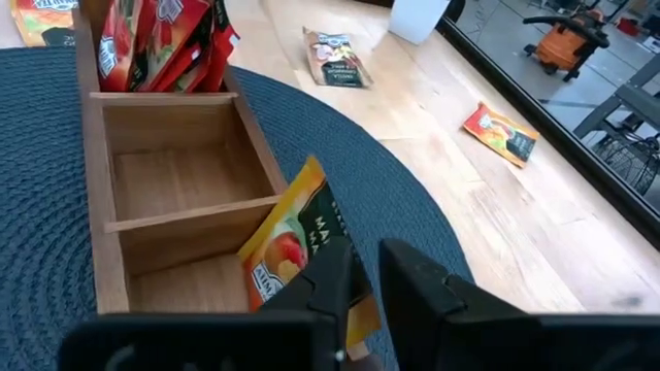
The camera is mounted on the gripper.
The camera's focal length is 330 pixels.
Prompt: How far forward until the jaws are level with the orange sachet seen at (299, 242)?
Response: approx. 1.9 cm

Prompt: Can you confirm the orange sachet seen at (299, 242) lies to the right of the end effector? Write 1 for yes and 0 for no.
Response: 0

